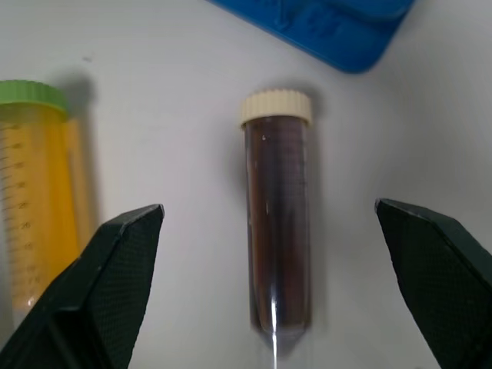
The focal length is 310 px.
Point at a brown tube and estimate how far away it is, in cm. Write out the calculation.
Location: (277, 223)
Endpoints: (247, 228), (309, 228)
Span in pixels = 309 - 247 = 62 px
Real span ≈ 2.6 cm
Depth = focal length · real span / span in pixels = 310 · 2.6 / 62 = 13.0 cm
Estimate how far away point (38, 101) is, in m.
0.138
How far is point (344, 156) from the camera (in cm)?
14.6
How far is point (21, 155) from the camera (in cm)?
13.6
